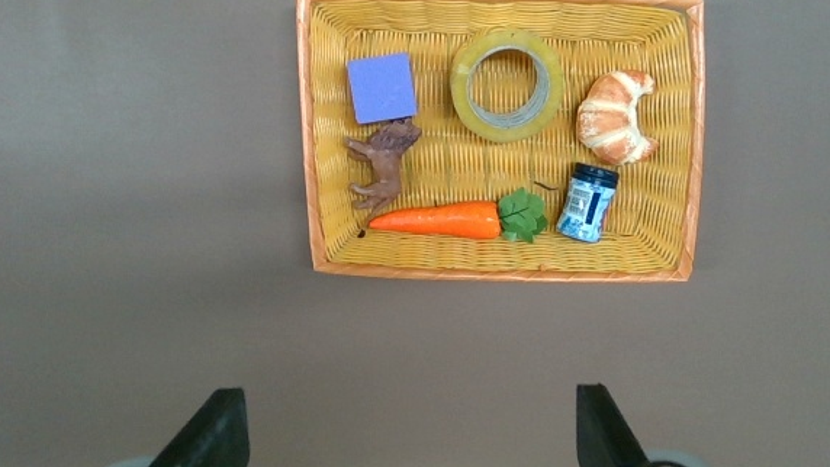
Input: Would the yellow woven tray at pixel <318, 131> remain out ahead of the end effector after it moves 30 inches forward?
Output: No
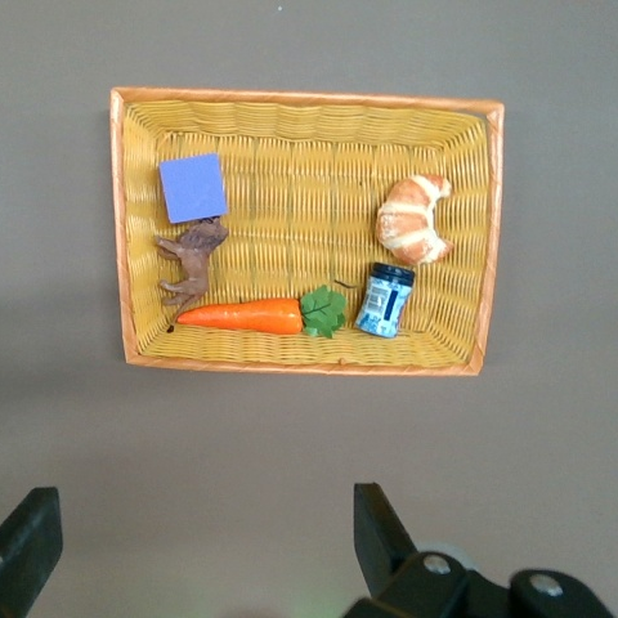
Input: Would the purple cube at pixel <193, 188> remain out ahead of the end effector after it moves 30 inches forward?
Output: No
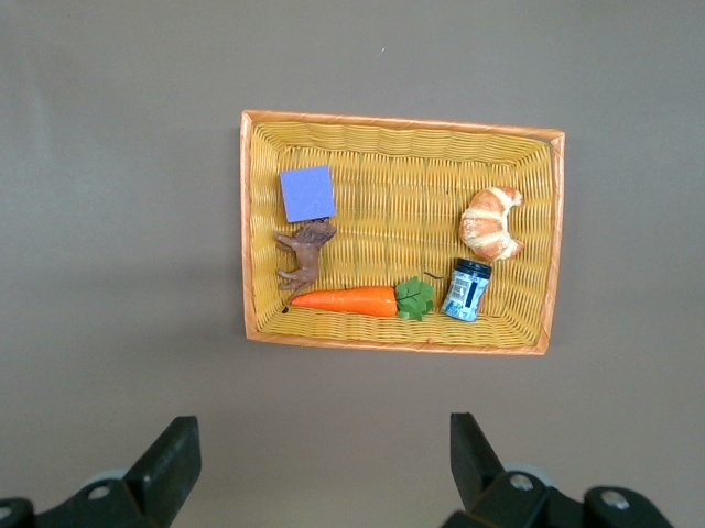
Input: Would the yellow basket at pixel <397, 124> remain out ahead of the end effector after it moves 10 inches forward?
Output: Yes
